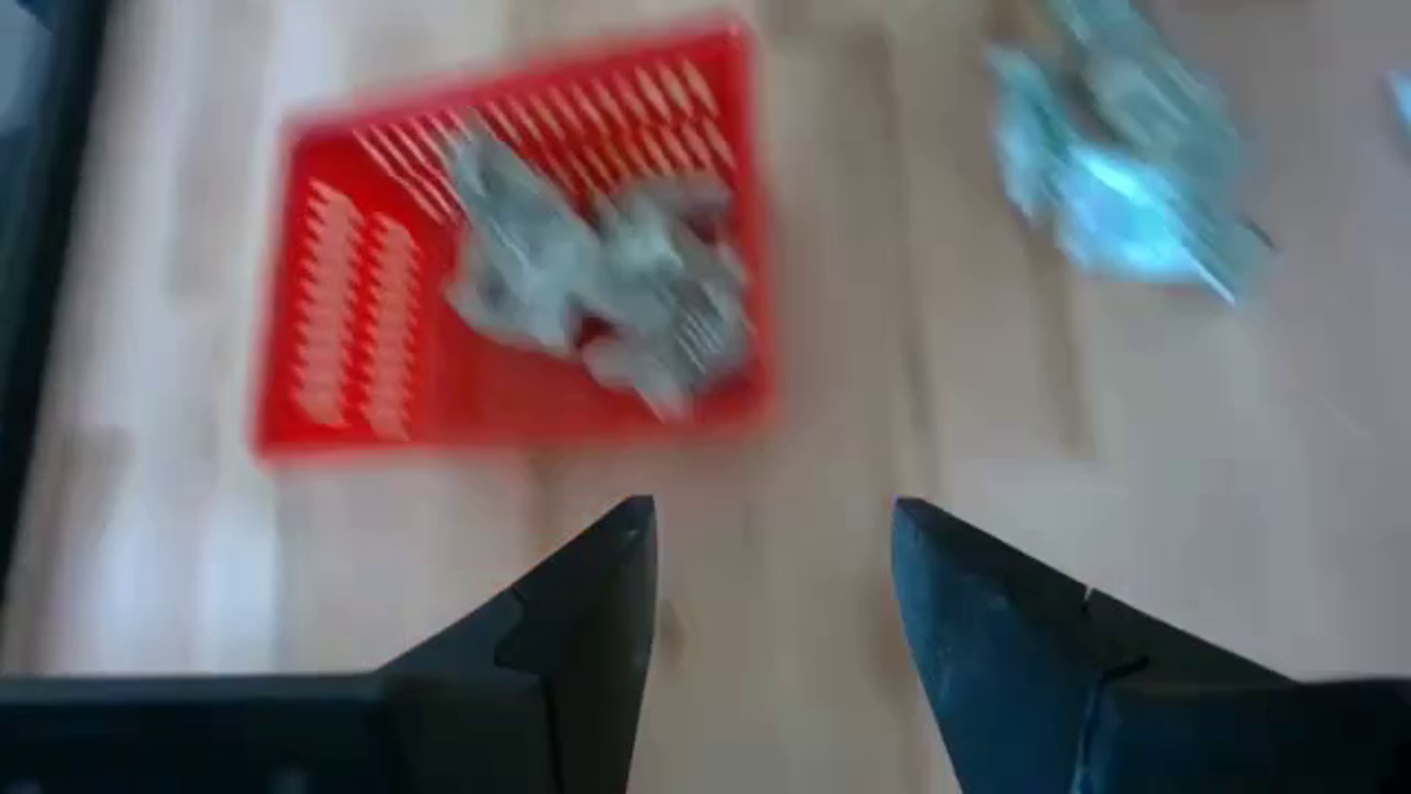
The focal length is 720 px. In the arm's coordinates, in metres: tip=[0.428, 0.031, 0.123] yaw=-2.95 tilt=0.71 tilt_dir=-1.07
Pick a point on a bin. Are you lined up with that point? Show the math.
Bin: pixel (519, 243)
Going straight down, the gripper lands at: (840, 583)
Gap right in the picture ≈ -0.093 m
Gap up in the picture ≈ 0.107 m
Picture right, in the arm's axes = (cos(yaw), sin(yaw)) = (cos(-2.95), sin(-2.95)) = (-0.982, -0.190)
Picture up, in the arm's axes = (-sin(yaw), cos(yaw)) = (0.190, -0.982)
Move = gap right × picture right + gap up × picture up = -0.093 × (-0.982, -0.190) + 0.107 × (0.190, -0.982) = (0.112, -0.087) m
Target = tip + move = (0.428, 0.031) + (0.112, -0.087) = (0.540, -0.056) m
Length of the move = √(0.112² + (-0.087)²) = 0.142 m
Lined up (within 0.02 m)? 0.142 ≥ 0.02, so no
